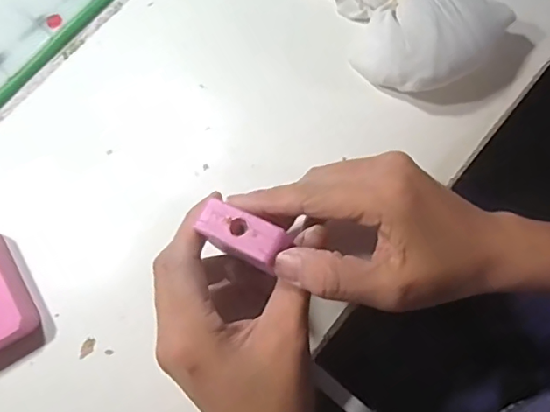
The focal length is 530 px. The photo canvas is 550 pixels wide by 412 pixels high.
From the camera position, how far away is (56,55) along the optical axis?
0.382 metres

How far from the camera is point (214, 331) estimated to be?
25.9 cm

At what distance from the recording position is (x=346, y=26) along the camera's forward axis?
36.3 centimetres

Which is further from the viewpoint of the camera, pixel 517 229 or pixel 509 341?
pixel 509 341

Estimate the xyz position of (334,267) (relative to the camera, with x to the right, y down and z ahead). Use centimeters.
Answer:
(2.8, 2.8, 24.2)

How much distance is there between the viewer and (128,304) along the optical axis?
13.35 inches

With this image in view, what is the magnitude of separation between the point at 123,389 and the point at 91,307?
2.09 inches

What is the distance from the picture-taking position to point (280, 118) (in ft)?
1.180

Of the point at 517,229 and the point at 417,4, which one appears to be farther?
the point at 417,4

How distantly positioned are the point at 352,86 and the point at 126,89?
0.499 ft

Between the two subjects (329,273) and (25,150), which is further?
(25,150)

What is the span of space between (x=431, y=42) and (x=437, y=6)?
0.023 metres

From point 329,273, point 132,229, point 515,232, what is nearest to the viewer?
point 329,273

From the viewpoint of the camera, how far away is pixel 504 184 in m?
1.343

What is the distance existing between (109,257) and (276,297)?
129 millimetres

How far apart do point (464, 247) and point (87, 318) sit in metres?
0.227

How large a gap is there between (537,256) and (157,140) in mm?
244

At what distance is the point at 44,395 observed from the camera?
328 mm

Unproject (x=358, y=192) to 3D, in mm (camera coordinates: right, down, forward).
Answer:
(40, -7, 248)

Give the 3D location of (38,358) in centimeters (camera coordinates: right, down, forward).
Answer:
(-13.7, 9.0, 33.4)

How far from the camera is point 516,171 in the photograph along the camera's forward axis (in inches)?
51.82

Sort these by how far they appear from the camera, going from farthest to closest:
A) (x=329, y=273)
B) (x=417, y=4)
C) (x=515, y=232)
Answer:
(x=417, y=4) > (x=515, y=232) > (x=329, y=273)

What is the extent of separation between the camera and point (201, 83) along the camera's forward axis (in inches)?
14.55
